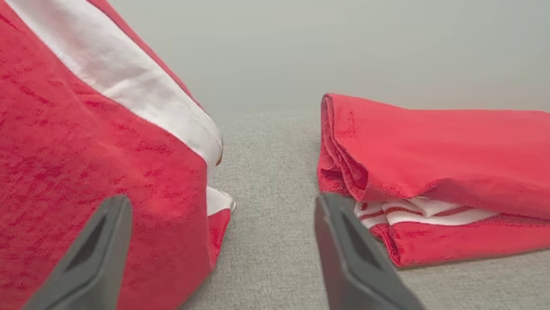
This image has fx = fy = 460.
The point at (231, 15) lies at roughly 70.9 centimetres from the camera.
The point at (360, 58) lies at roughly 76.2 centimetres from the camera.
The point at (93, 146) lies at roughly 17.2 centimetres from the camera.
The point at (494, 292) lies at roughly 25.9 centimetres from the camera.
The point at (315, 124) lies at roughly 45.0 centimetres from the camera.
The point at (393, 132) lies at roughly 35.2 centimetres from the camera.
